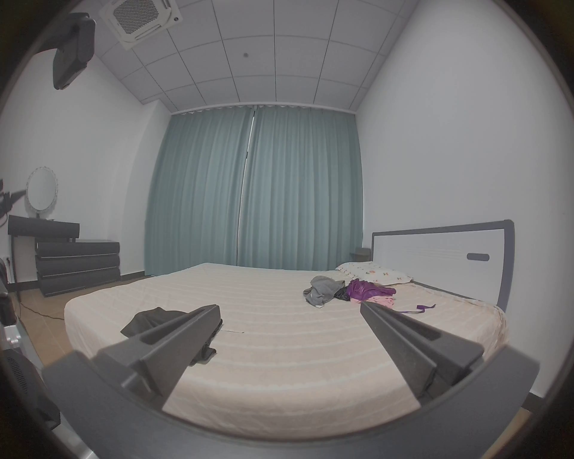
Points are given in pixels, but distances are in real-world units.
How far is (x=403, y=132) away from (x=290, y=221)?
1617 mm

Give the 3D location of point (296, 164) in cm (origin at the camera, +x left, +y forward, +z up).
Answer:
(-13.5, 204.0, 90.1)

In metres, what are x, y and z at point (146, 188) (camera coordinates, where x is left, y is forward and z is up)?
(2.231, 1.894, 0.665)

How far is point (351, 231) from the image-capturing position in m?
2.021

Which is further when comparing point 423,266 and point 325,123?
point 325,123

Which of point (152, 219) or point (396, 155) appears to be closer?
point (396, 155)

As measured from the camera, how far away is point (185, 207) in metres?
1.970

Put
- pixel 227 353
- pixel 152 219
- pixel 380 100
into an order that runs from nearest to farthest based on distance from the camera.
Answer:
pixel 227 353, pixel 380 100, pixel 152 219

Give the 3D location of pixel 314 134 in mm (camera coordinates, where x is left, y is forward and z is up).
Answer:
(-425, 2089, 1426)

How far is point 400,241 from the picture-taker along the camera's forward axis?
1.225 meters

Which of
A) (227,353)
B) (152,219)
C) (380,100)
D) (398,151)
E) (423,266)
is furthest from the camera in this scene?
(152,219)

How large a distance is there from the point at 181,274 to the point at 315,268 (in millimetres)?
1523

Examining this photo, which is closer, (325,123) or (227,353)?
(227,353)

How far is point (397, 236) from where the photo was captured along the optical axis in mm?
1279

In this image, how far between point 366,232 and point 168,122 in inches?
149.57

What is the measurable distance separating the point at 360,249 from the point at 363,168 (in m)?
1.144

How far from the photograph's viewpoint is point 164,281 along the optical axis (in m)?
0.841

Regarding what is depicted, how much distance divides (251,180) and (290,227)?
2.714ft

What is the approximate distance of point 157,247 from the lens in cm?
192.2

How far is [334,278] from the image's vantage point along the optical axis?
1300mm

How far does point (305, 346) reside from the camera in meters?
0.416

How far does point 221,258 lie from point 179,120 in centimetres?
258.7

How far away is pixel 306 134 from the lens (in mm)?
2086
